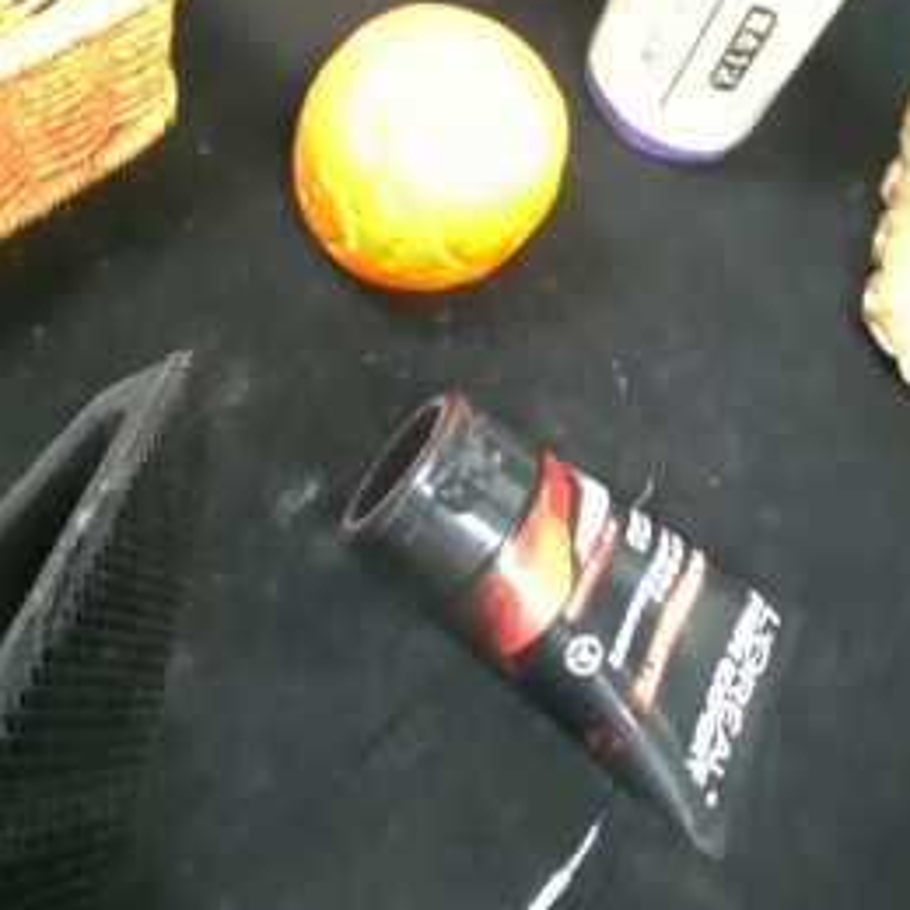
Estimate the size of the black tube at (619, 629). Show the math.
Real size ≈ 12.7 cm
Endpoints: (393, 441), (754, 741)
Size in pixels = √((754 − 393)² + (741 − 441)²) = 469 px
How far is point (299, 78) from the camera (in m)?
0.35
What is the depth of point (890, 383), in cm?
38.0
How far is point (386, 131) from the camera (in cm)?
28.1
